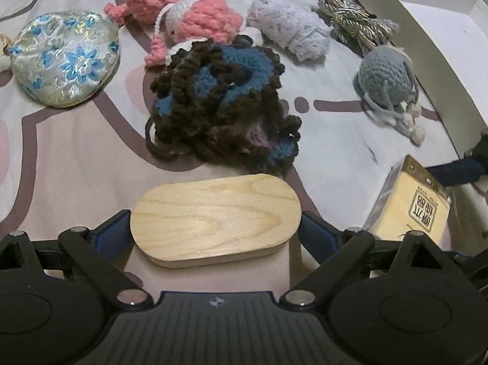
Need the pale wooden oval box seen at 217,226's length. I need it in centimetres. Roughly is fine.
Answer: 9 cm.
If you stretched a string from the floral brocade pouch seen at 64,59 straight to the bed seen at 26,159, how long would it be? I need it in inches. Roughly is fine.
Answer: 3 in.
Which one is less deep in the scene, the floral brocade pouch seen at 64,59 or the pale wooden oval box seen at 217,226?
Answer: The pale wooden oval box.
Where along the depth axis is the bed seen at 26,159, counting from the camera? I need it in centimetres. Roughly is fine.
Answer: 16 cm.
